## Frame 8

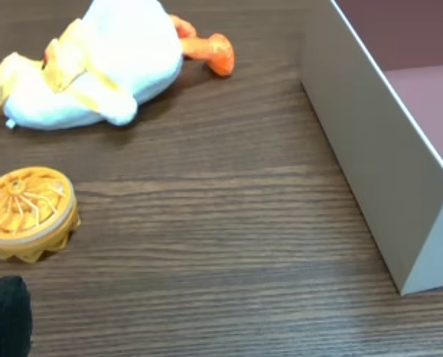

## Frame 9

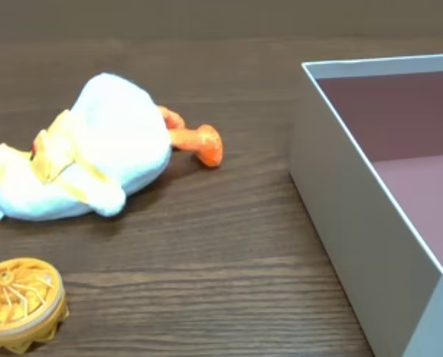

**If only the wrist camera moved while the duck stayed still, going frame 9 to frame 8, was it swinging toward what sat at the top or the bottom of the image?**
the bottom

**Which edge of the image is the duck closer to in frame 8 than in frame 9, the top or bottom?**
top

